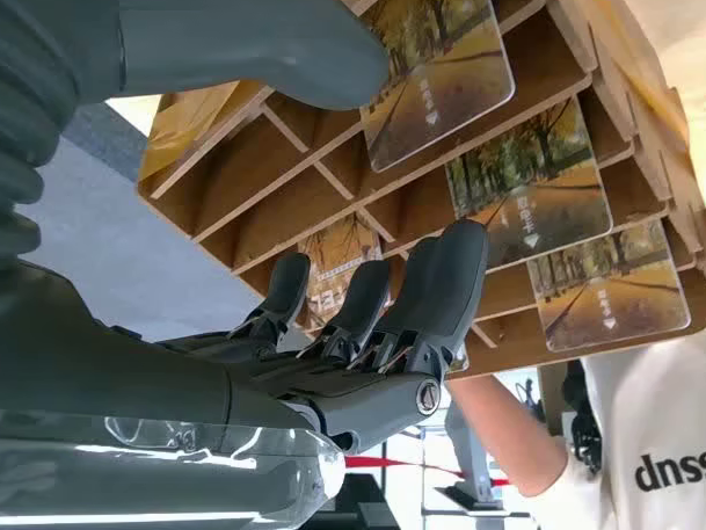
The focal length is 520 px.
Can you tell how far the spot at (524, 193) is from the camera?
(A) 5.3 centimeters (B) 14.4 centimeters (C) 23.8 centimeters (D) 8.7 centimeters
(B) 14.4 centimeters
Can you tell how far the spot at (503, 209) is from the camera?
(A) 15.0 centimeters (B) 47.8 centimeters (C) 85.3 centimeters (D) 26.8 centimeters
(A) 15.0 centimeters
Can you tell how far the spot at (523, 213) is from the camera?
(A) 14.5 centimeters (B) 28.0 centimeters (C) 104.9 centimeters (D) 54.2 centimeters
(A) 14.5 centimeters
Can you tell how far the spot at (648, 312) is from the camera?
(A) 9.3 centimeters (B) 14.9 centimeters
(B) 14.9 centimeters
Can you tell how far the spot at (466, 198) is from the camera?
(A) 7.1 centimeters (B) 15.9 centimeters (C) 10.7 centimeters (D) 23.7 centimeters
(B) 15.9 centimeters
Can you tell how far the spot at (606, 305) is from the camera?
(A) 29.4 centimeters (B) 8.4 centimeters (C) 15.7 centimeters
(C) 15.7 centimeters
